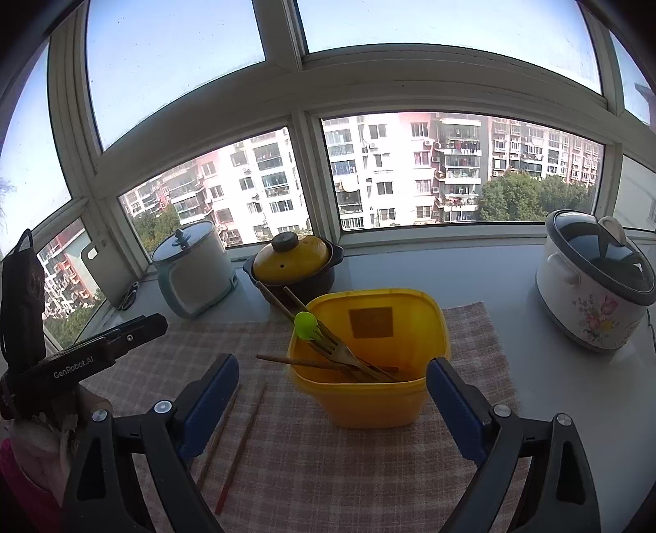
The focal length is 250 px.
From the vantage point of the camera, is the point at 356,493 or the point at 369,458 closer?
the point at 356,493

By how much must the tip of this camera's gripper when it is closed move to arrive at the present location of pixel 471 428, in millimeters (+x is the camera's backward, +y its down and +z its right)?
(62, 13, 47)

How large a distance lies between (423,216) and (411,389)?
501mm

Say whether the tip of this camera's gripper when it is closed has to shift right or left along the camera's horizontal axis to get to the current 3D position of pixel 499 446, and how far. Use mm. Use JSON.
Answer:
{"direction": "right", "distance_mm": 50}

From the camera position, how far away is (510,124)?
38.0 centimetres

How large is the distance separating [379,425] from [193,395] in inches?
9.89

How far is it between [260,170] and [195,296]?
1.060 ft

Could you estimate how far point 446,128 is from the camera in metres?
0.428

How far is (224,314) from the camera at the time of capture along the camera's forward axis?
50.4 centimetres

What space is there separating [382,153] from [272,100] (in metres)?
0.258

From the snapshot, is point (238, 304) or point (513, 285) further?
point (238, 304)

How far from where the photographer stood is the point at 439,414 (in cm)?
27.1

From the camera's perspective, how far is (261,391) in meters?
0.347

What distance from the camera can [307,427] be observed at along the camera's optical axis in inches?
11.53

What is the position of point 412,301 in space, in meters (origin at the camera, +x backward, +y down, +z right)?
(-0.259, 0.016, 0.087)

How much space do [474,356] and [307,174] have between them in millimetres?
464

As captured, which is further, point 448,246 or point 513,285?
point 448,246

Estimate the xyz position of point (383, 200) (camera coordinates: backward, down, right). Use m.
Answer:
(-0.562, -0.201, 0.125)

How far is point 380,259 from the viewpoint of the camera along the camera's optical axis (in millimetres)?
557

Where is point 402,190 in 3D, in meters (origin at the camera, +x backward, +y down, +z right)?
(-0.540, -0.221, 0.166)

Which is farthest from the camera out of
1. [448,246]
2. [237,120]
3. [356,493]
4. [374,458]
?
[448,246]

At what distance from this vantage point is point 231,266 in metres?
0.570

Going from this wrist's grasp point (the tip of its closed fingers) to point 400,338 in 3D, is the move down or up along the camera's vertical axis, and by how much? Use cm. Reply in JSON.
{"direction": "down", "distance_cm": 2.9}

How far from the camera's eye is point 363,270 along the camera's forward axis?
0.535m

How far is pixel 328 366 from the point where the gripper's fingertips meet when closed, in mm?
120

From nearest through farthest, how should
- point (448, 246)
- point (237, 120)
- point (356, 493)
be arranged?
point (356, 493) < point (237, 120) < point (448, 246)

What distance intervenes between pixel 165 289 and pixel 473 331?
56.3 cm
